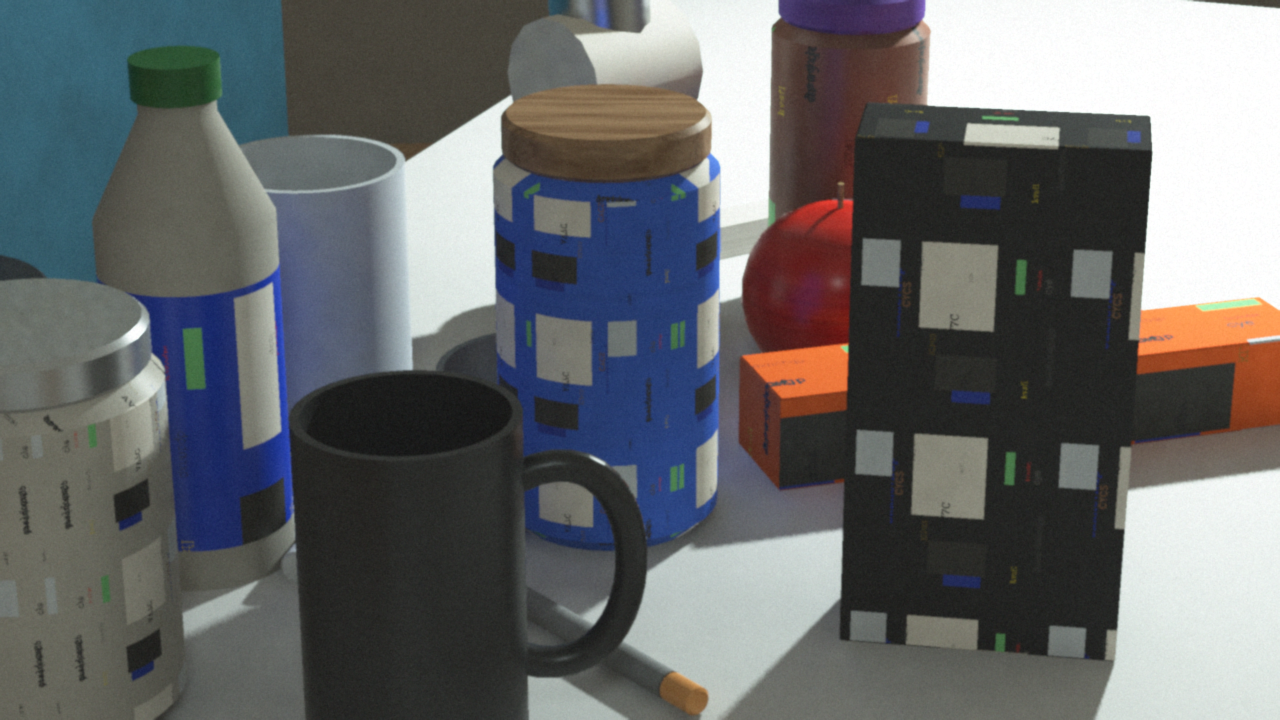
A straight line from the box @ (992, 376) to the mug @ (434, 549) would be 0.192 metres long.
The jar @ (611, 299) sits 0.871 metres from the camera.
Along the camera's viewing axis, the spot at pixel (522, 375) is 0.895 metres out.
In this image, the depth of the box @ (992, 376) is roughly 0.806 metres.
Of the mug @ (434, 549) and the bottle @ (205, 314), the more remote from the camera is the bottle.
Measured from the camera, the spot at pixel (576, 66) sits behind the spot at pixel (1052, 425) by 0.251 metres.
The spot at pixel (319, 677) is at a depth of 0.756 metres.
Of the spot at pixel (211, 43) and the spot at pixel (797, 81), the shallower in depth is the spot at pixel (797, 81).
